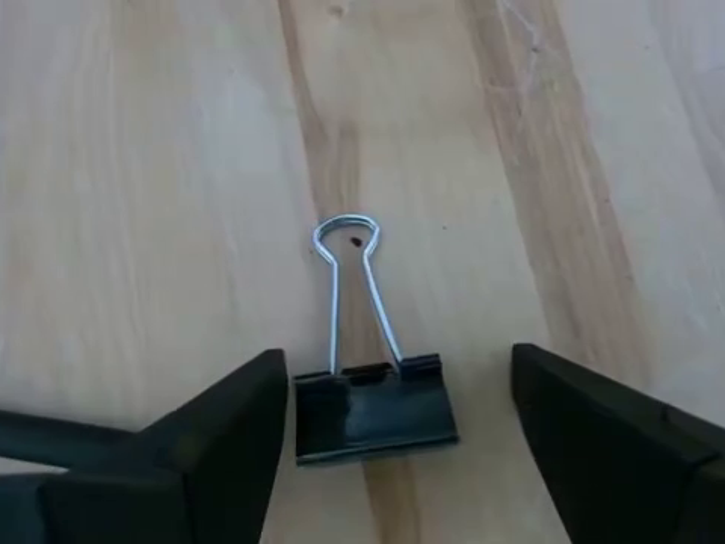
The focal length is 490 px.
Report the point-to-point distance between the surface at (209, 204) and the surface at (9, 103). 6.3 cm
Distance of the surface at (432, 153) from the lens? 11.5 cm
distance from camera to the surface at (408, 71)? 12.0 cm
